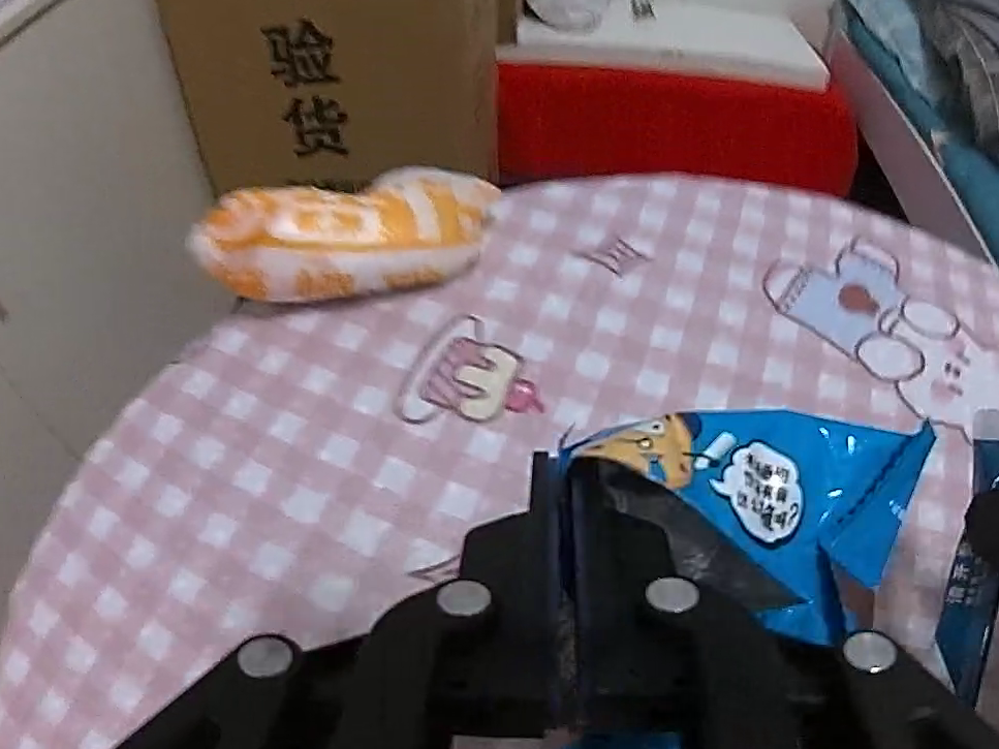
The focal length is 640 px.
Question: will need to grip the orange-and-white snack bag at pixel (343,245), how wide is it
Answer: 45 mm

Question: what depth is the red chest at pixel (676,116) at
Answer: 1204 mm

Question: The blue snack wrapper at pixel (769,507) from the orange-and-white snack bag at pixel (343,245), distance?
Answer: 194 mm

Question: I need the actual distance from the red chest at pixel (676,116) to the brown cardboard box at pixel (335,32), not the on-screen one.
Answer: 696 mm

